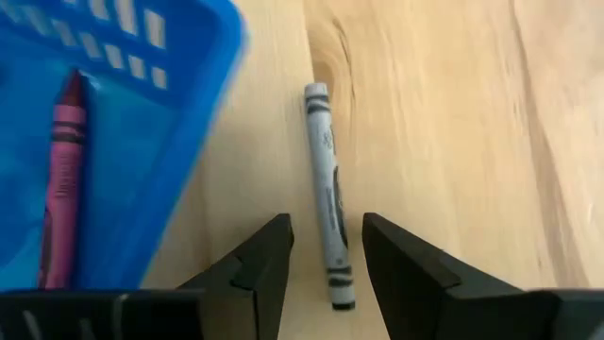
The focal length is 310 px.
Prompt: distance from camera to the magenta crayon at x=61, y=179?
Response: 3 inches

Prompt: What's the camera depth reading for the single grey crayon at x=327, y=203?
Response: 4 inches

Prompt: I need the length of the single grey crayon at x=327, y=203.
Response: 3 inches

